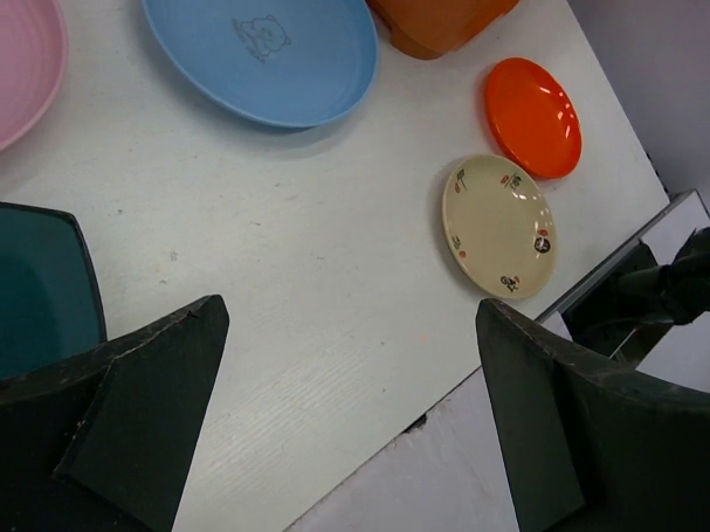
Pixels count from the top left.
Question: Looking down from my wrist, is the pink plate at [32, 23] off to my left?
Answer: yes

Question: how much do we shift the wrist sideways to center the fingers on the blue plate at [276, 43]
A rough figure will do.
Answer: left by 74 mm

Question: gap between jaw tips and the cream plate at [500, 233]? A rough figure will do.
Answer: about 358 mm

